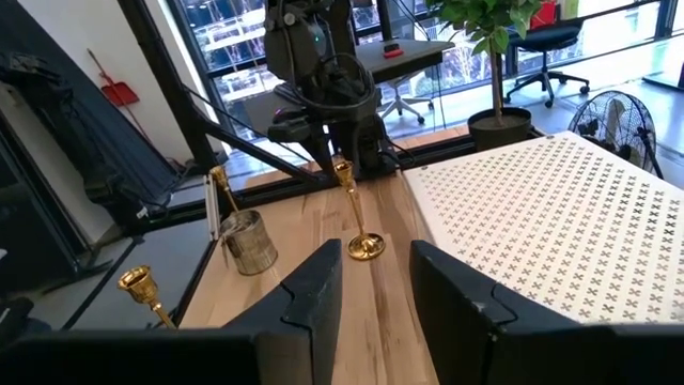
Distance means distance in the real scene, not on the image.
### How far is the point at (385, 218) located from the point at (127, 320)?
193 centimetres

### Guess how far the point at (179, 55) is from the lens.
Approximately 345 centimetres.

### Give me the range from the camera to the point at (450, 119).
I'd say 312 centimetres.

### How far is the point at (450, 119) to the point at (441, 91)?
Roughly 57 centimetres.

### For this image, determine the depth of the point at (385, 218).
I'd say 67 centimetres.

### Estimate the distance from the camera to the point at (441, 91).
Looks like 355 centimetres.

### Estimate how far from the lens the point at (608, 134) is.
Depth: 158 centimetres.

### Measure how far the point at (608, 134) and the point at (179, 55) are from each other.
Around 362 centimetres.

